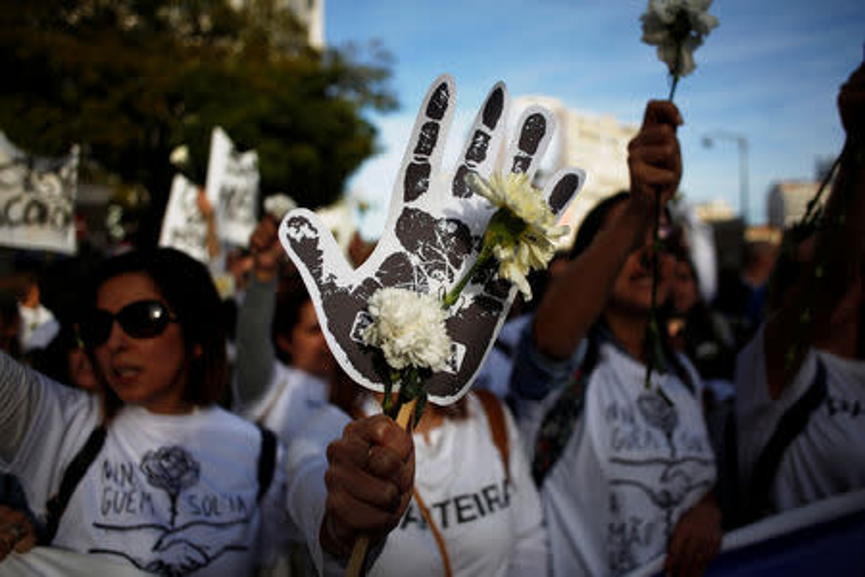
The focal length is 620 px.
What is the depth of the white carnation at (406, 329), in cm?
112.7
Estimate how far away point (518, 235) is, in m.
1.156
